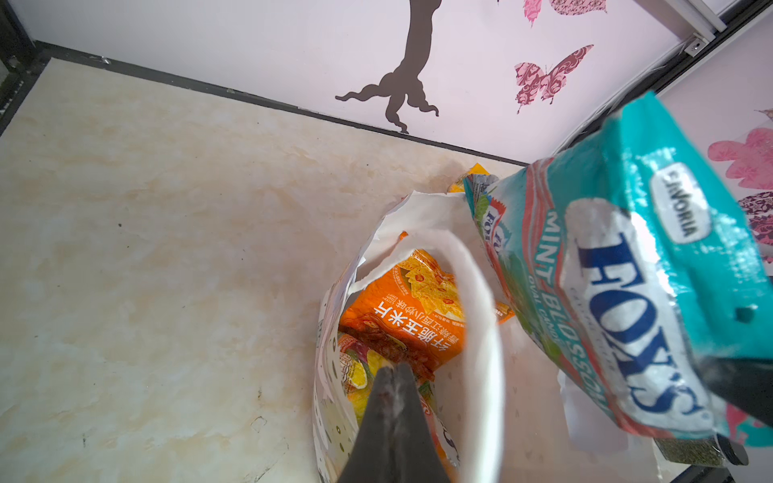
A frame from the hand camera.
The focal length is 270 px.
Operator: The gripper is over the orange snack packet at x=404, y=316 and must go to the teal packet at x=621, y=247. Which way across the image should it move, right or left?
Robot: Right.
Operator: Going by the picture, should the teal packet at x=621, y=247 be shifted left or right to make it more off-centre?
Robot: Right.
